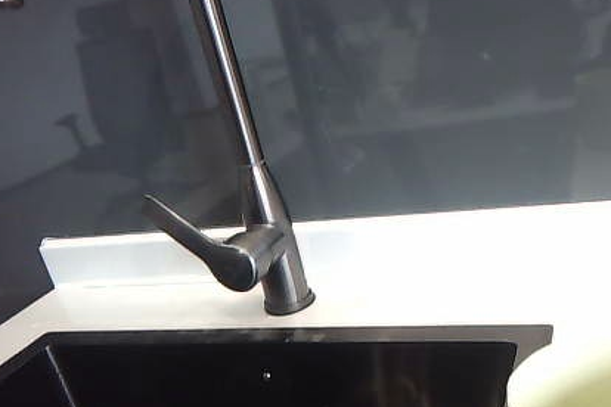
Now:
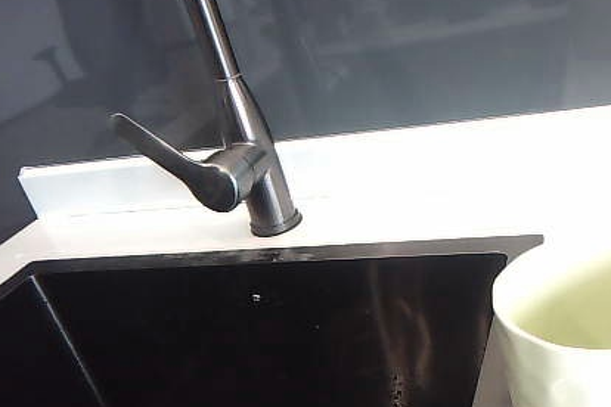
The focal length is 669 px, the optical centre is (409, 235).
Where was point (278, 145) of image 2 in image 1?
[295, 225]
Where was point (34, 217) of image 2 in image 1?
[51, 287]
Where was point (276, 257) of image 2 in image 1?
[288, 337]
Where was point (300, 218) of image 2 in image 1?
[313, 298]
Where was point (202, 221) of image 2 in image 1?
[218, 298]
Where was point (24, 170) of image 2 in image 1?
[46, 241]
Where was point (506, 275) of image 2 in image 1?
[520, 371]
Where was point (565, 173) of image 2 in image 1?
[574, 259]
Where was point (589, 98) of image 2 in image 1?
[597, 187]
